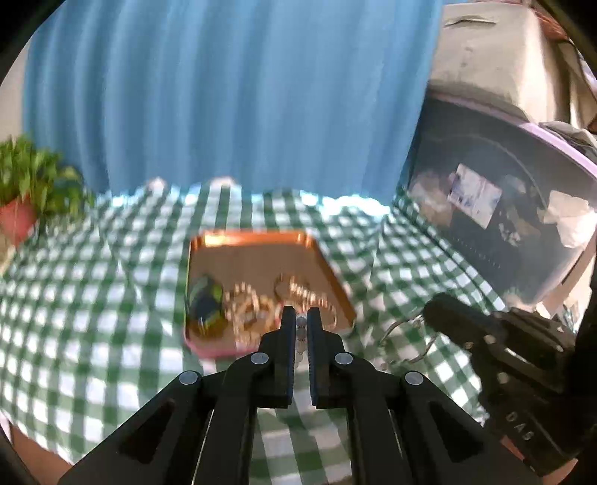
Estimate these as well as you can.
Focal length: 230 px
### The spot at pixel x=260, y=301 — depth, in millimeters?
339 mm

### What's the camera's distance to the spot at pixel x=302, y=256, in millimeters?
457 mm

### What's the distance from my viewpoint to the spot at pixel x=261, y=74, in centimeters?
39 cm

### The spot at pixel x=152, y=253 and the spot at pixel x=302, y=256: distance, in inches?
12 in

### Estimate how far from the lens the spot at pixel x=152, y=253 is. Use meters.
0.37 m

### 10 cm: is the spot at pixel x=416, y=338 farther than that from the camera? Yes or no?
yes

